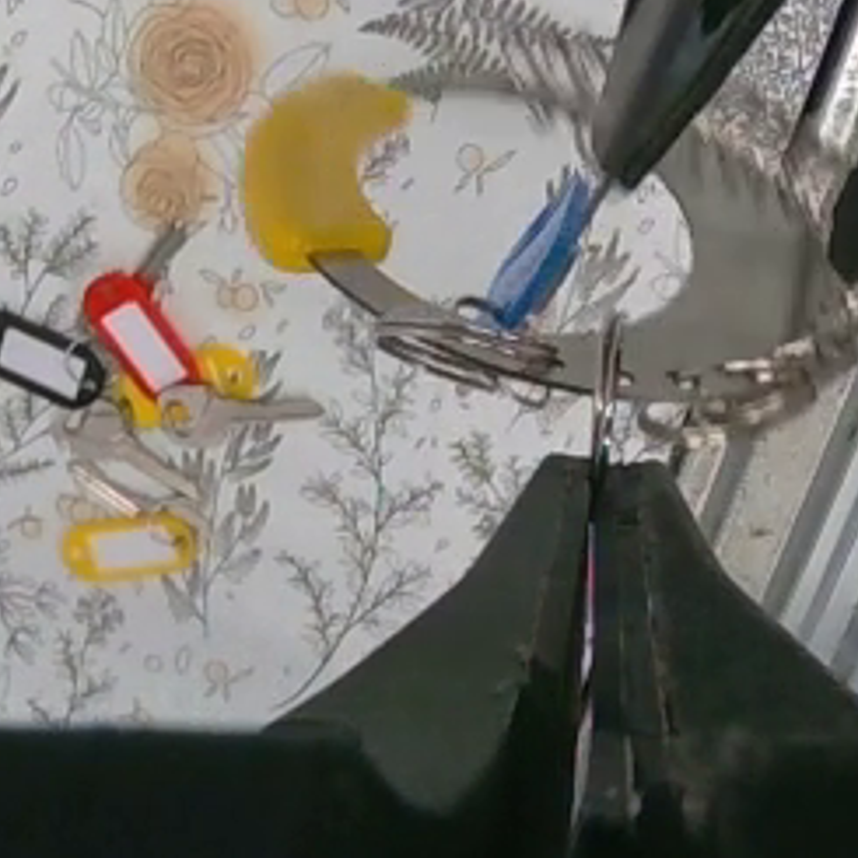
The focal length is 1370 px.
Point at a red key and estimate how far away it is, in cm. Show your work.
Pixel: (124, 313)
Edge pixels: (103, 278), (167, 382)
Size in the image = √((167 - 103)² + (382 - 278)²) = 122 px
Physical size ≈ 3.9 cm
Distance = focal length · physical size / size in the image = 1370 · 3.9 / 122 = 43.8 cm
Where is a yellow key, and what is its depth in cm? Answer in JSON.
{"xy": [131, 548], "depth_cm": 46.4}
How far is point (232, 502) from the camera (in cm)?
46.0
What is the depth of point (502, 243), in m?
0.427
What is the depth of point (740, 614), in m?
0.095
